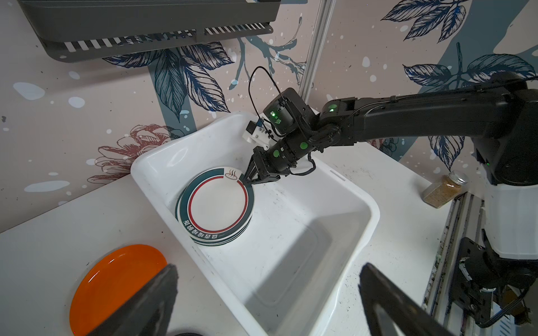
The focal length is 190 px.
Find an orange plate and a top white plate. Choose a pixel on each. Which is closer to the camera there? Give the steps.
Orange plate: pixel (116, 285), depth ~ 35.6 cm
Top white plate: pixel (216, 200), depth ~ 48.4 cm
Comparison: 35.6 < 48.4
Answer: orange plate
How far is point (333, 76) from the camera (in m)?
0.814
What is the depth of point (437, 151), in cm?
66.3
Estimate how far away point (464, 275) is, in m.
0.451
